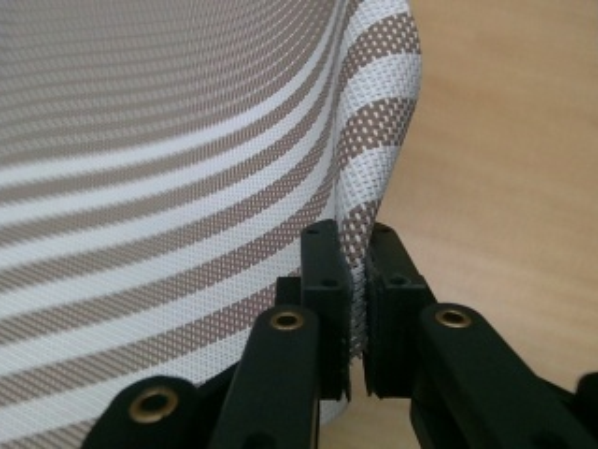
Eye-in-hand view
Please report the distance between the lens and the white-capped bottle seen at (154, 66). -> not found
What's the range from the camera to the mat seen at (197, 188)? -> about 20.1 centimetres
